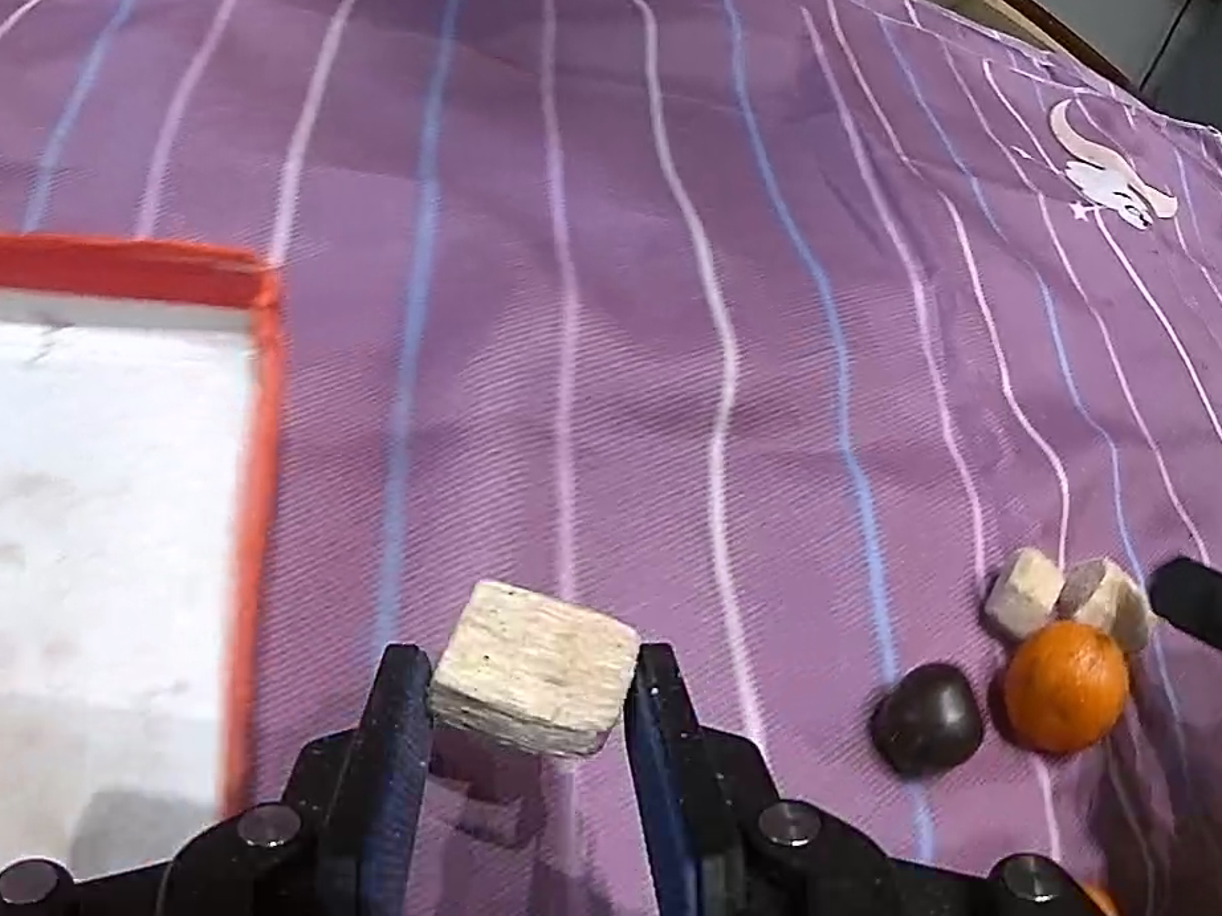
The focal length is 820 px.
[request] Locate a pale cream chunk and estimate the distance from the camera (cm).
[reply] [536, 667], 11 centimetres
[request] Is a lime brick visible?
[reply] nope
